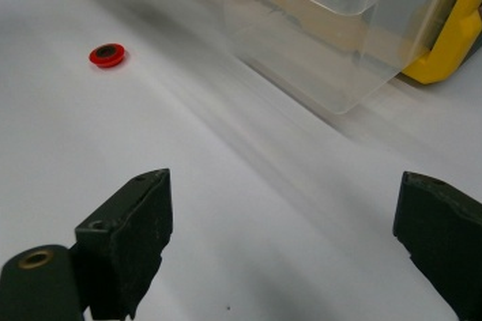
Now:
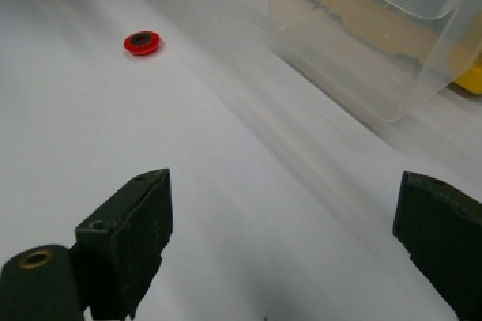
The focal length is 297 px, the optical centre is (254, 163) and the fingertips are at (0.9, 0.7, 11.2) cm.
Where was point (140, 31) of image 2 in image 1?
[105, 44]
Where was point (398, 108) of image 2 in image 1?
[347, 99]
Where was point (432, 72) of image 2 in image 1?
[381, 65]
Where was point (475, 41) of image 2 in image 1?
[414, 33]
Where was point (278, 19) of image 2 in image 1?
[237, 24]
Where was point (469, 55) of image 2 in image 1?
[410, 46]
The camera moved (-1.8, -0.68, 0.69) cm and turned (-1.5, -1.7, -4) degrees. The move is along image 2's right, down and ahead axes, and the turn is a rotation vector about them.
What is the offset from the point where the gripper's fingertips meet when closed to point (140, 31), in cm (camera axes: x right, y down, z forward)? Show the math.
Match in image 1: (105, 44)
Lens distortion: small
Without the rotation = (105, 44) rotated by (1.5, 1.7, 4) degrees = (123, 27)
Disparity in x = 123 − 140 = -17 px
Pixels from centre = 123 − 254 = -131 px
Depth = (focal length × move right − pixels from centre × move ahead) ÷ disparity = (297 × (-1.8) − (-131) × 0.69) ÷ (-17) = (-534.6 − (-90.39)) ÷ (-17) = -444.21 ÷ (-17) = 26.1 cm
Right of the camera ≈ -10.1 cm
Down from the camera ≈ -11.8 cm
From the fingertips = (right, down, depth) − fingertips = (-10.1, -11.8, 26.1) − (0.9, 0.7, 11.2) = (-11.0, -12.5, 14.9) cm
Would closing now pinch that exact spot? no
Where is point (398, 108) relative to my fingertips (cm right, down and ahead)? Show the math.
Match in image 1: (347, 99)
Lens distortion: small
Without the rotation = (347, 99) rotated by (1.5, 1.7, 4) degrees = (362, 97)
Disparity in x = 362 − 398 = -36 px
Pixels from centre = 362 − 254 = 108 px
Depth = (focal length × move right − pixels from centre × move ahead) ÷ disparity = (297 × (-1.8) − 108 × 0.69) ÷ (-36) = (-534.6 − 74.52) ÷ (-36) = -609.12 ÷ (-36) = 16.9 cm
Right of the camera = (x − centre x) × depth ÷ focal length = (398 − 254) × 16.9 ÷ 297 = 8.2 cm
Down from the camera = (y − centre y) × depth ÷ focal length = (108 − 163) × 16.9 ÷ 297 = -3.1 cm
From the fingertips = (right, down, depth) − fingertips = (8.2, -3.1, 16.9) − (0.9, 0.7, 11.2) = (7.3, -3.8, 5.7) cm
Would closing now pinch that exact spot? no
